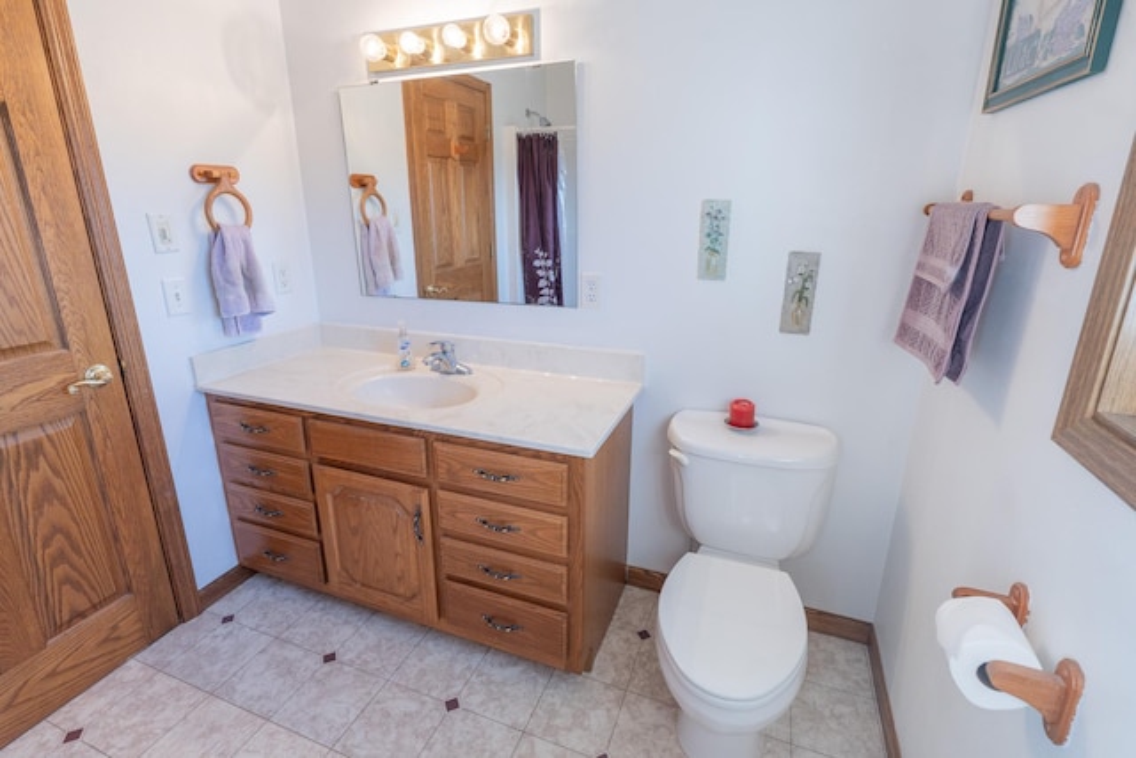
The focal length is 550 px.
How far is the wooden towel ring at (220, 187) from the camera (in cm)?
176.9
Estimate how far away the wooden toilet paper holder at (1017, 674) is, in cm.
71.0
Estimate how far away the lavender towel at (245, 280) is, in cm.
181.5
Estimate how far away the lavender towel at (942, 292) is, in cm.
111.3
